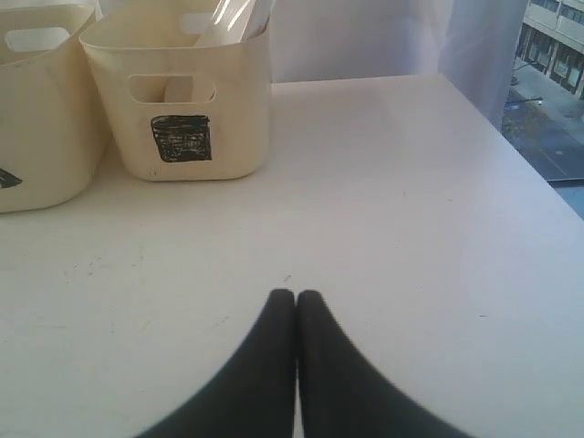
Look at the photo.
Give me the range from the camera to pixel <217, 211>. Give it in inches. Digits only.
Answer:
17.7
Tell me: pixel <318, 197> or pixel <397, 106>, which is nearer the camera?
Answer:
pixel <318, 197>
In this image, which is closer: pixel <266, 168> or pixel <523, 132>?
Answer:
pixel <266, 168>
I need to know if pixel <111, 76> is closer than 36 inches to the camera. Yes or no?
Answer:
yes
Can you estimate how far pixel <111, 76> is from pixel <266, 168>? Give it in inches. Digits only.
Answer:
7.4
What's the range from the camera to pixel <376, 318>? Give it in inches. Digits only.
Answer:
13.0
How far is it from pixel <217, 211> over to pixel <318, 197>? Give it in inches. Digits only.
Answer:
4.1
How far is it from pixel <397, 106> over to pixel <523, 132>? Give it in inches. Digits only.
Answer:
66.5
